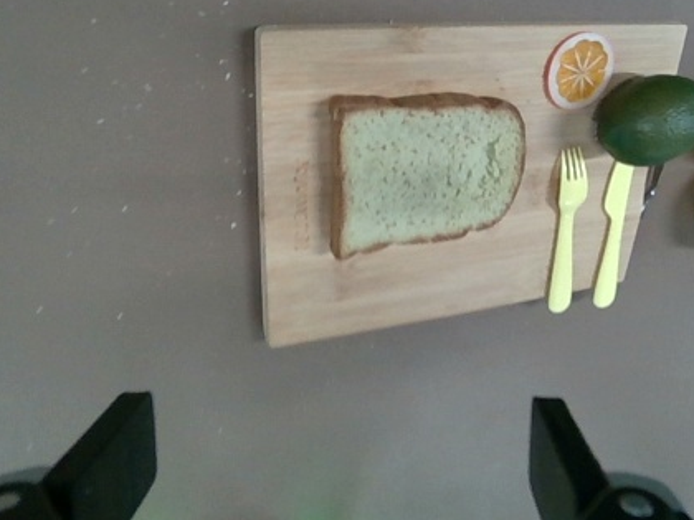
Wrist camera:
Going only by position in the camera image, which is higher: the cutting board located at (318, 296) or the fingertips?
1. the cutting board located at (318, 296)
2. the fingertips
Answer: 1
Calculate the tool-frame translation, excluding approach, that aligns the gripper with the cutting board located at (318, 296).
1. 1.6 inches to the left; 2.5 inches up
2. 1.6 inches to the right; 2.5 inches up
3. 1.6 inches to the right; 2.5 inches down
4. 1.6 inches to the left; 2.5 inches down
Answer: 4
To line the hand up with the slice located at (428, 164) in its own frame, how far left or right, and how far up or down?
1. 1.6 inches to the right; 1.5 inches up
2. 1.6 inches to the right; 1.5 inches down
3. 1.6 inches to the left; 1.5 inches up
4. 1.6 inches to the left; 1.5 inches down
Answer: 1
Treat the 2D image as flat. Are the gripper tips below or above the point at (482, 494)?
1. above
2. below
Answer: 1
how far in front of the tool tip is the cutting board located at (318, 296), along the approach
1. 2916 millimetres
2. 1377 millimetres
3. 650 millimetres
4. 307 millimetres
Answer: 4
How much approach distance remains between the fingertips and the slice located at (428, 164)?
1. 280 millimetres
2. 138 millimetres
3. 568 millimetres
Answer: 1
